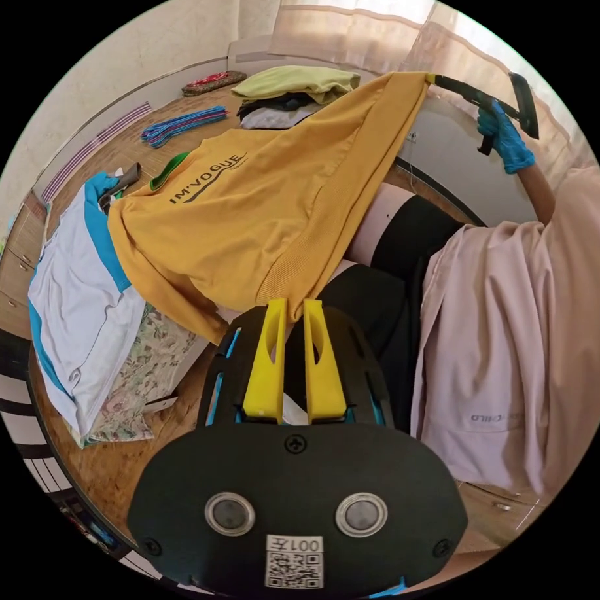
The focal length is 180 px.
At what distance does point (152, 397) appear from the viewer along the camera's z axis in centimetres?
37.2

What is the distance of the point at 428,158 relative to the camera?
101.0cm

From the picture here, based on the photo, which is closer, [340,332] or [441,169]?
[340,332]

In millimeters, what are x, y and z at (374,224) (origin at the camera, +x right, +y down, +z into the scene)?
(109, -112, 245)

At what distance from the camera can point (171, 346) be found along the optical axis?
36.9cm

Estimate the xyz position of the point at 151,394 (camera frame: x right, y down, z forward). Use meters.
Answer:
(-0.405, 0.253, 0.363)

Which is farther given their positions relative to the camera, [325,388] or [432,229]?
[432,229]

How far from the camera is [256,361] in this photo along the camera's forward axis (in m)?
0.079

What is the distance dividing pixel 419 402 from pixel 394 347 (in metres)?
0.059

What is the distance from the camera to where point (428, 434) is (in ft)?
0.373

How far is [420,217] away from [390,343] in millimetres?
199

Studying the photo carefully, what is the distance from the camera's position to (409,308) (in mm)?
171

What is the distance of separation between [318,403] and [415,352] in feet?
0.414

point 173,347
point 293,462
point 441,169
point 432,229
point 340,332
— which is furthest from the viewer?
point 441,169

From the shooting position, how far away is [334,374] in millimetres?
74

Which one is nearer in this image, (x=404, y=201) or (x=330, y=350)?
(x=330, y=350)

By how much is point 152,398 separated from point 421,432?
605 millimetres

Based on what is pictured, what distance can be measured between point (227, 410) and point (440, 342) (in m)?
0.160

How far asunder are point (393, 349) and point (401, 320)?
0.030 meters

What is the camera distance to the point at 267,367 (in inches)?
3.02

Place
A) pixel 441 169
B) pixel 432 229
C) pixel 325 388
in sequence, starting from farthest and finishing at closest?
pixel 441 169, pixel 432 229, pixel 325 388

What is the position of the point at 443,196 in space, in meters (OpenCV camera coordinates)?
(1.276, -0.932, 1.192)

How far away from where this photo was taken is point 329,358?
81 millimetres
